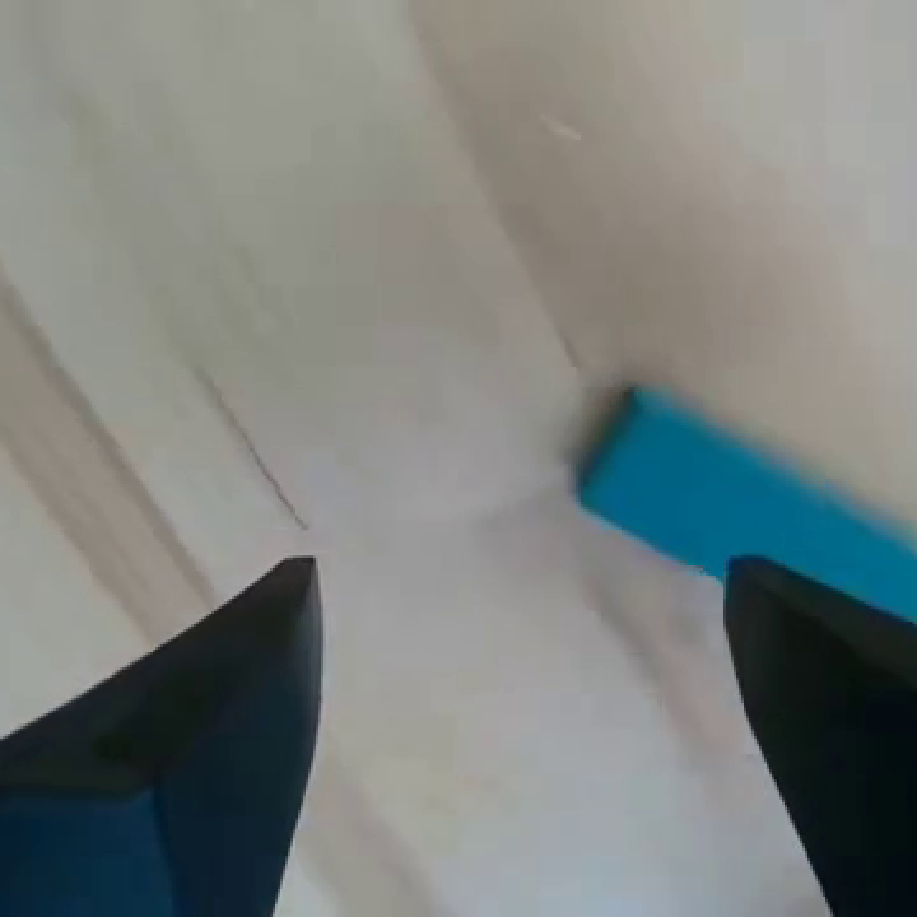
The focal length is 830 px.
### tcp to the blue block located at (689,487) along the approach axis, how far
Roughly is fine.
2 inches.

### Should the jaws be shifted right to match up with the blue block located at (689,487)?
Yes.

